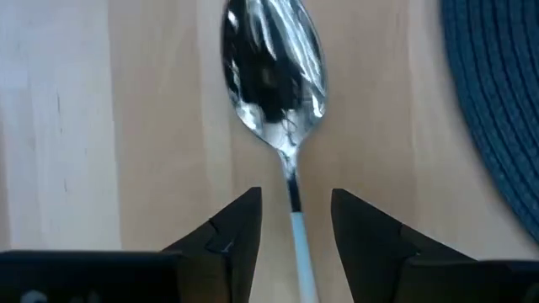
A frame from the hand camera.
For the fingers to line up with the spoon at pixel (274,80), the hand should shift 0.01 m left.
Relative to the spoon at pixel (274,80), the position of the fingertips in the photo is lower.
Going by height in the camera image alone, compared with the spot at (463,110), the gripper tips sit lower.
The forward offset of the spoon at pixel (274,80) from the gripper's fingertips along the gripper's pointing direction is 0.03 m.
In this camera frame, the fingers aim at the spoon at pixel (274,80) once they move up.
